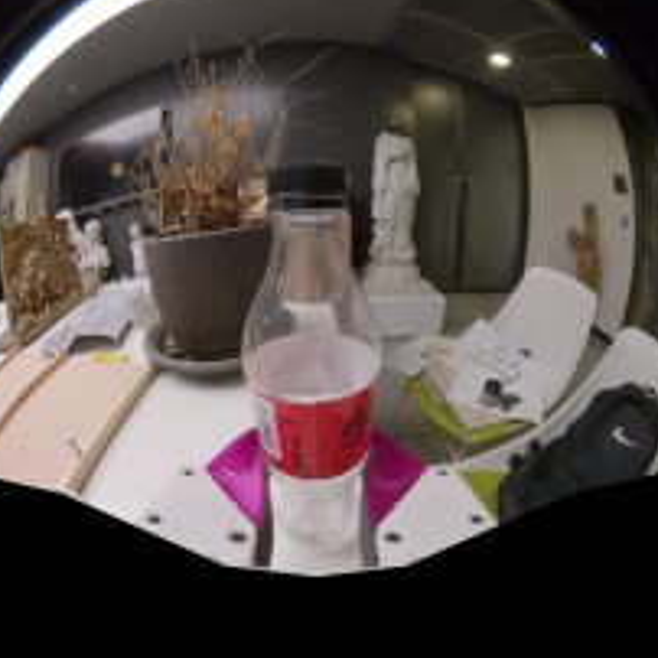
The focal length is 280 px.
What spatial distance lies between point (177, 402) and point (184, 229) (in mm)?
274

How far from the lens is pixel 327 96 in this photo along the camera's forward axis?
1874 millimetres

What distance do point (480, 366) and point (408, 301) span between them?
1.13 m

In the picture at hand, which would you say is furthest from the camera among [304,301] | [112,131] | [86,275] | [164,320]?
[112,131]

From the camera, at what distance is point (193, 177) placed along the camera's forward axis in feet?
1.14

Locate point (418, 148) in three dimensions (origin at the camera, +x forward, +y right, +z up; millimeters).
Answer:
(2281, 904, 1761)

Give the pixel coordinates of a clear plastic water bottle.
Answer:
(311,346)

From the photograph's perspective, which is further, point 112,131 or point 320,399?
point 112,131

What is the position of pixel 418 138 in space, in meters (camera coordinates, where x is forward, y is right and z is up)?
(2.233, 0.907, 1.859)

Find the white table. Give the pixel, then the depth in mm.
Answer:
[148, 428], 277 mm

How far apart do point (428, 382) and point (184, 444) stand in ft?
2.45

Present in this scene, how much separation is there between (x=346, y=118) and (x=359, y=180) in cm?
61.1

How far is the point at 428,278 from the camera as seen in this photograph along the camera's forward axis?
113.45 inches

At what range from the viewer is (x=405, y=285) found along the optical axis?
2.05 meters

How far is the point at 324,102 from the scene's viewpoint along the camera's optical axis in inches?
74.88

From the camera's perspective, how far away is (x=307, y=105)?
74.65 inches

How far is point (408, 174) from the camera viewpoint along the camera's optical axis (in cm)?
179.2

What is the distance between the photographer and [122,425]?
27.2cm

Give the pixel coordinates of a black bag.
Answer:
(587, 451)

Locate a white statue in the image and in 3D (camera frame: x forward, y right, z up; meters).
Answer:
[395,200], at (1.881, 0.493, 0.928)

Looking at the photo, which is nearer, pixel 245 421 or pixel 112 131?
pixel 245 421
